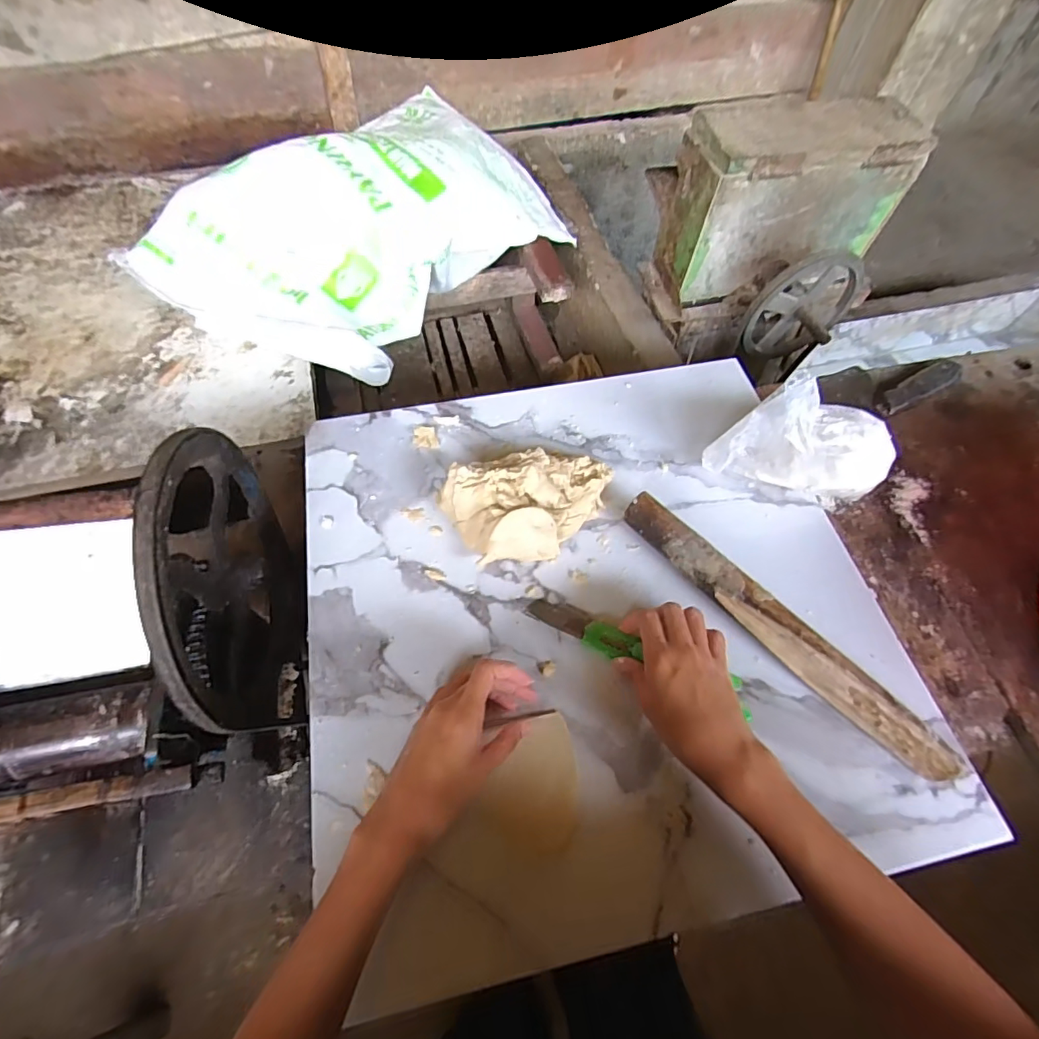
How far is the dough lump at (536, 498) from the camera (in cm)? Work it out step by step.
Endpoints: (439, 498), (611, 480)
Physical span ≈ 15.8 cm
Span in the image = sqrt((611 - 439)^2 + (498 - 480)^2) = 173 px
Focal length ≈ 530 px
Depth = focal length * physical span / span in the image = 530 * 15.8 / 173 = 48.4 cm
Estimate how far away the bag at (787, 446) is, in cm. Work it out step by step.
Endpoints: (727, 430), (884, 480)
Physical span ≈ 15.2 cm
Span in the image = sqrt((884 - 727)^2 + (480 - 430)^2) = 165 px
Depth = focal length * physical span / span in the image = 530 * 15.2 / 165 = 48.8 cm
